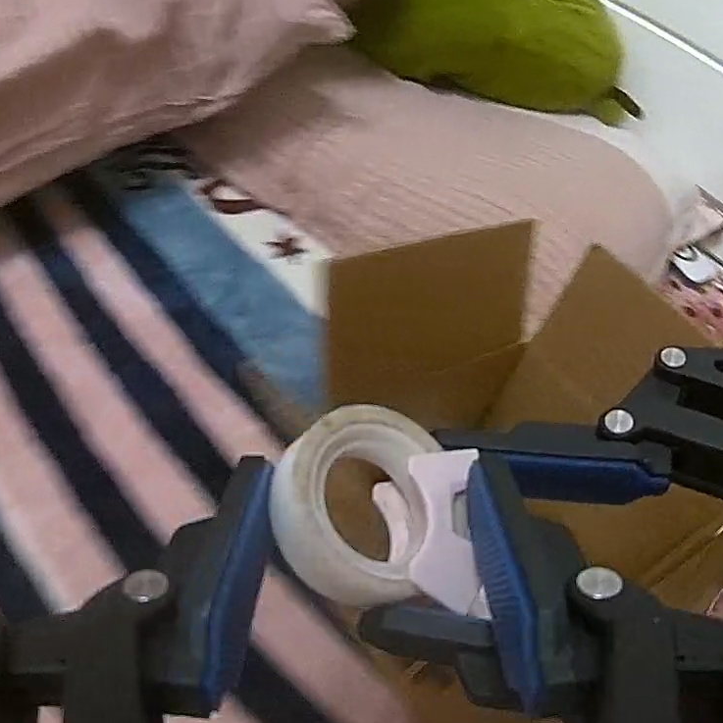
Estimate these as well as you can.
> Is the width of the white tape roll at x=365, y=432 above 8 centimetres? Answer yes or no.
no
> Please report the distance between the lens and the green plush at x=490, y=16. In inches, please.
22.7 inches
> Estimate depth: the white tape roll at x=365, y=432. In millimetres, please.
125 millimetres
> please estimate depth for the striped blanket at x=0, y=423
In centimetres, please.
30.4 centimetres
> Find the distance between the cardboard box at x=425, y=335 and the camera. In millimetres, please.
269 millimetres
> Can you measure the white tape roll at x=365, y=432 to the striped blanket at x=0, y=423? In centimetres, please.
28.4 centimetres
